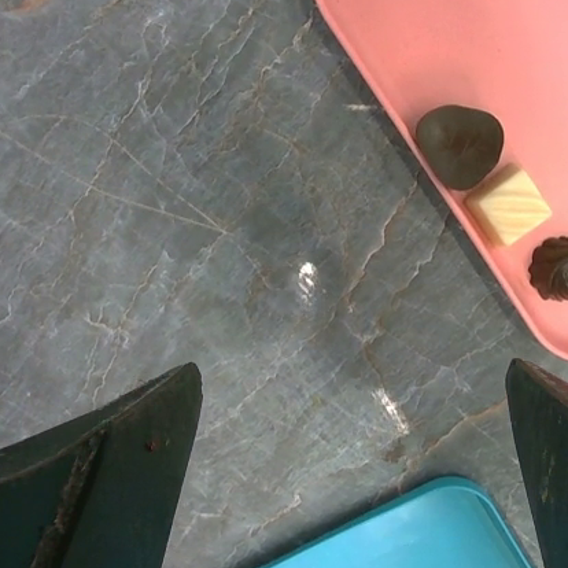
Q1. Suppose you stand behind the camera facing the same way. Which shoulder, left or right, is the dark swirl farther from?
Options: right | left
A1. left

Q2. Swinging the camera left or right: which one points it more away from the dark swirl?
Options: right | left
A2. left

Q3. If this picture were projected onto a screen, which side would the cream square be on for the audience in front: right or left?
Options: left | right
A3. right

